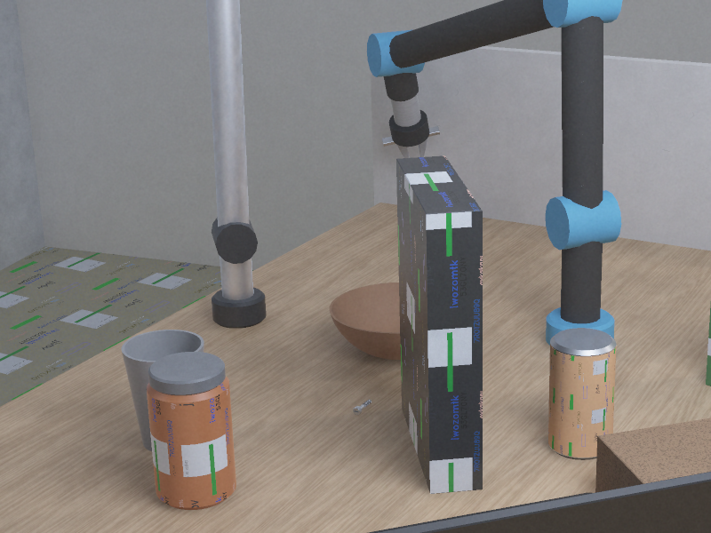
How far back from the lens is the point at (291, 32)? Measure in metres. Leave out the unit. 4.1
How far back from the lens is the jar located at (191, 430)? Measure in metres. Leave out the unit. 1.3
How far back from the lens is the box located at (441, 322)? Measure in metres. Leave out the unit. 1.3
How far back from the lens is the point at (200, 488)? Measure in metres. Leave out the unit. 1.3
